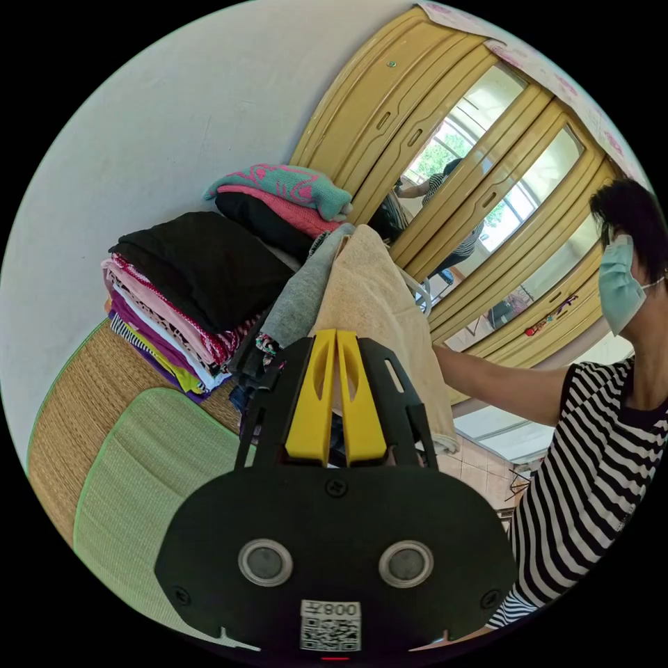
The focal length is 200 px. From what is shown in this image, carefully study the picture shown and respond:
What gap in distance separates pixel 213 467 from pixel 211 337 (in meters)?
0.472

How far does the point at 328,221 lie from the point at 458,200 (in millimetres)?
564

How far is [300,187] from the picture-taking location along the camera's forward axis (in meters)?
0.616

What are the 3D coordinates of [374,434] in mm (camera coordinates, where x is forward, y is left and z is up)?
(68, -14, -36)

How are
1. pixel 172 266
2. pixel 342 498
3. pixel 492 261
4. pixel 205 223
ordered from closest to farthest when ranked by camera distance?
pixel 342 498 < pixel 172 266 < pixel 205 223 < pixel 492 261

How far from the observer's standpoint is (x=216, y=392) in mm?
643

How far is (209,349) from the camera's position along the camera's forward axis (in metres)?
0.391

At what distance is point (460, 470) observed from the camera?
192.7cm

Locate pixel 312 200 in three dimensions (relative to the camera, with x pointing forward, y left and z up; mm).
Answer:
(664, 104, 555)

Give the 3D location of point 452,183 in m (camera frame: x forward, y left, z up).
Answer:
(0.560, -0.466, 0.632)

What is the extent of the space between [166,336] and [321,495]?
60.5 centimetres

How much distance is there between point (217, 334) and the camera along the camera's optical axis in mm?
408

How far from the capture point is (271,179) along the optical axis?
599 millimetres

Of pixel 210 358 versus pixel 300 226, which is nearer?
pixel 210 358

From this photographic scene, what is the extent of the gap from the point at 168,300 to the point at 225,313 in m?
0.157

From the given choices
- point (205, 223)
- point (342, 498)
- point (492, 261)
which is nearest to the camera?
point (342, 498)

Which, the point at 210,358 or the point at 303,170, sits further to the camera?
the point at 303,170

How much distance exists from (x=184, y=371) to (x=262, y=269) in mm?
402

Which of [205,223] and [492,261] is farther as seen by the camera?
[492,261]

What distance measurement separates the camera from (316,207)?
2.346 feet

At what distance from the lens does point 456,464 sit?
194.1 centimetres

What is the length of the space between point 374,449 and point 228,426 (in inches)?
28.99

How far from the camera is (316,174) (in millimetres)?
602
